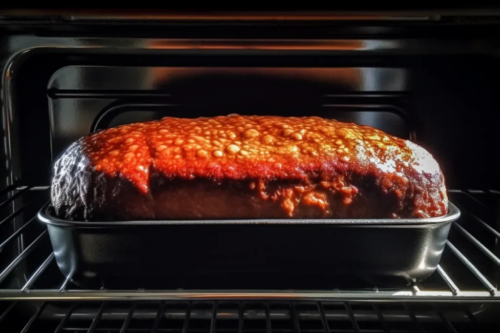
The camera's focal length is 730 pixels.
Query: From this vantage point, how far off is the baked meatloaf loaf?
Result: 45.6cm
Query: Which is at less depth: the spot at column 380, row 78 or the metal loaf pan?
Result: the metal loaf pan
Query: The spot at column 94, row 165 or the spot at column 36, row 72, which one's closer?
Result: the spot at column 94, row 165
Query: How far away from the viewer does the spot at column 131, row 65 sit?
Result: 53.6cm
